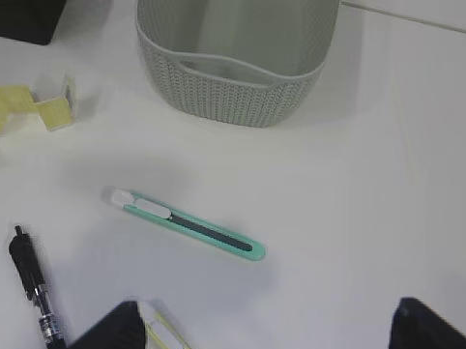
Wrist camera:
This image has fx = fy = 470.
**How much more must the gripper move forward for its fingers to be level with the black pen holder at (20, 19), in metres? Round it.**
0.35

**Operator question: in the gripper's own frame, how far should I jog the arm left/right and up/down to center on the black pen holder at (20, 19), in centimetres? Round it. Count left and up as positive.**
(20, 6)

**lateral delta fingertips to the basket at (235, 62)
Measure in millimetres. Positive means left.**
17

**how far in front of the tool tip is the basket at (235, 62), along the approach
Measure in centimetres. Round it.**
26

